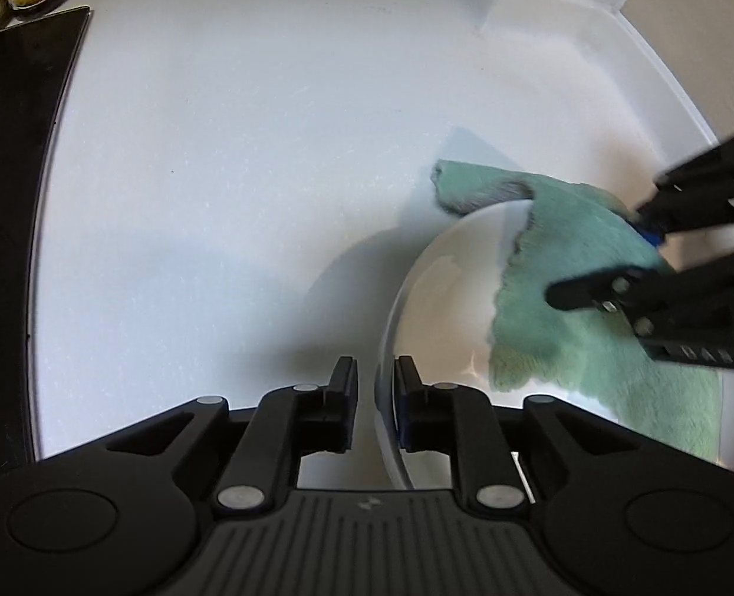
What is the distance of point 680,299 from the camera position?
0.147 metres

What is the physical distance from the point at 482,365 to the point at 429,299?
49 millimetres

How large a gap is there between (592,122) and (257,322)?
1.082ft

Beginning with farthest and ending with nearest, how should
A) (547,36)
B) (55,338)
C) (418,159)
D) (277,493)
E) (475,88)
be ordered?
(547,36) > (475,88) > (418,159) > (55,338) > (277,493)

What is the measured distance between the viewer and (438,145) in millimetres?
281

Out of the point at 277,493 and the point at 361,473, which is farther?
the point at 361,473

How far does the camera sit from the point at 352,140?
26.7 centimetres

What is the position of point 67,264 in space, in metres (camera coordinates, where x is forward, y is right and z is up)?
(0.198, -0.162, 0.015)

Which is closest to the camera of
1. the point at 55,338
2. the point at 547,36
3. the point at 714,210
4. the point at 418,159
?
the point at 714,210

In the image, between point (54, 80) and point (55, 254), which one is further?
point (54, 80)

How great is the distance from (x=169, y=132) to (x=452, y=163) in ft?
0.601

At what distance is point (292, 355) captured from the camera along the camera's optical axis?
21.1cm

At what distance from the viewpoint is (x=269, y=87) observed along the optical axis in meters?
0.270

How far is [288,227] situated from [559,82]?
299 mm

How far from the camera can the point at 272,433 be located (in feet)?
0.267

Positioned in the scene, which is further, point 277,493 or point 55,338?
point 55,338

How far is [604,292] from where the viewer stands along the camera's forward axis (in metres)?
0.175

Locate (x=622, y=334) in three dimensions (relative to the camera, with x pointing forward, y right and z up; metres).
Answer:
(0.183, 0.120, -0.019)

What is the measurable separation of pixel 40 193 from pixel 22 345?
0.097 metres

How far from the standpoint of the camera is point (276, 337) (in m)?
0.212

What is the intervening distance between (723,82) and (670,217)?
0.231 metres

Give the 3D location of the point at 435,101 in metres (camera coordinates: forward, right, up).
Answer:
(0.298, 0.051, 0.144)

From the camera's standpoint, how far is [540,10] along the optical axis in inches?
13.25
